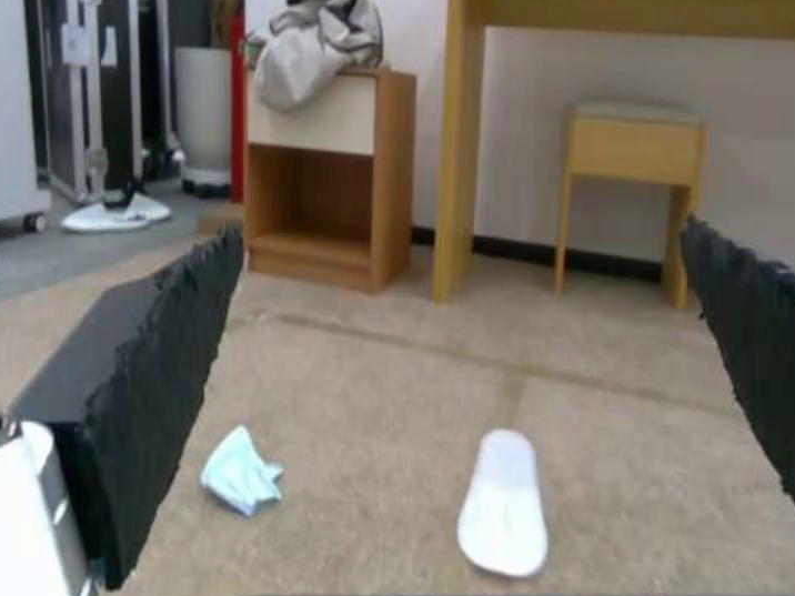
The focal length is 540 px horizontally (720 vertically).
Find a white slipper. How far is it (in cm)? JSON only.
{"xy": [500, 522], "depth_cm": 67.5}
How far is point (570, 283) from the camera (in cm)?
158.2
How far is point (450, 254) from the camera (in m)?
1.416
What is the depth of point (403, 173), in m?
1.537
